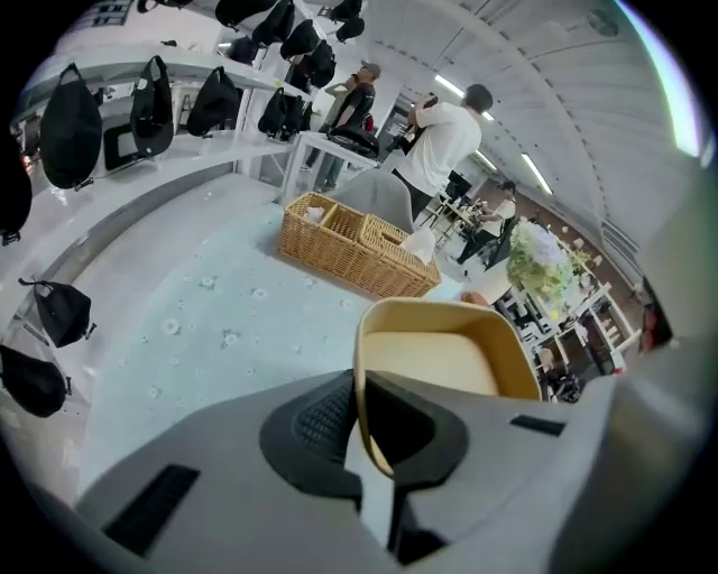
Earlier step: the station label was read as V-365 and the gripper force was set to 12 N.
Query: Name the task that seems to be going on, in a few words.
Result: Moving a yellowish open container
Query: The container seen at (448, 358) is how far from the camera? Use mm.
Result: about 148 millimeters
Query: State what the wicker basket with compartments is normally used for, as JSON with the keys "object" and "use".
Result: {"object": "wicker basket", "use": "storing and organizing small items"}
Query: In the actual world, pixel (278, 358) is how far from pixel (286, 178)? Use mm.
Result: about 1716 millimeters
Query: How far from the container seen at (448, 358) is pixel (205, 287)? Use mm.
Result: about 320 millimeters
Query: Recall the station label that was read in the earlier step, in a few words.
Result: V-365
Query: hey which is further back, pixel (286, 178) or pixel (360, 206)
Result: pixel (286, 178)
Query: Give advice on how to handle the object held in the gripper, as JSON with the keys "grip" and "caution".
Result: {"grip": "pinch the side wall firmly", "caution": "keep it level so nothing inside spills"}
